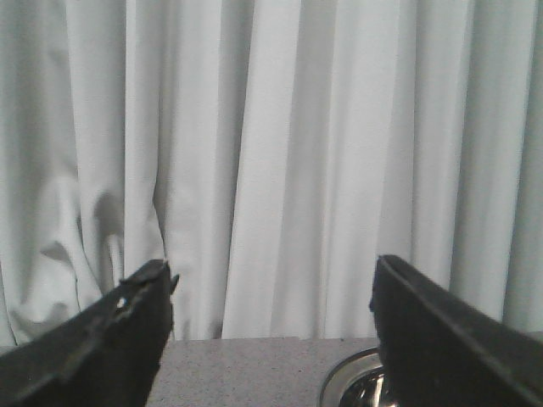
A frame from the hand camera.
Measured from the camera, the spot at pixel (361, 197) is 69.6 cm away.
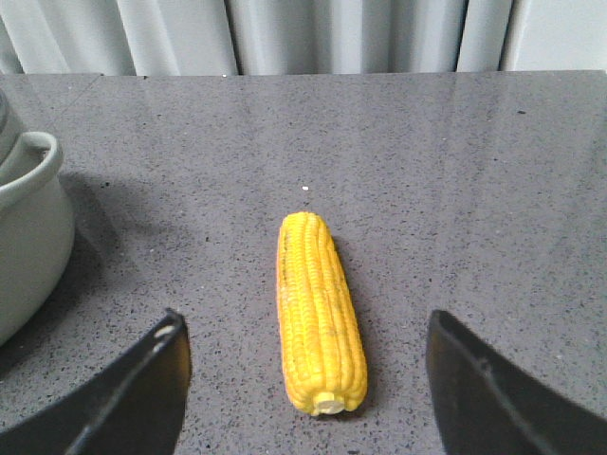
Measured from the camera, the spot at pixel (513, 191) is 43.1 cm away.
